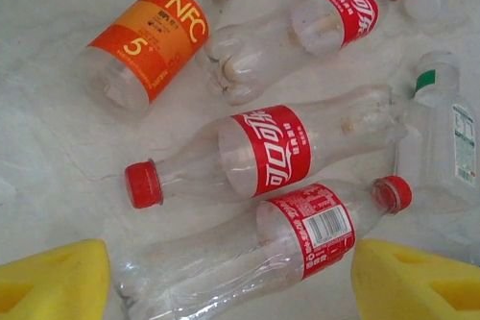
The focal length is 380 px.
**Question:** Lateral shift needed to align the end effector with the white-capped bottle located at [437, 153]?
**Answer:** Right by 7.0 in

**Question:** To line the hand up with the orange-label bottle located at [155, 37], how far left or right, and how far up or down?
**Answer:** Left by 1.9 in; up by 0.4 in

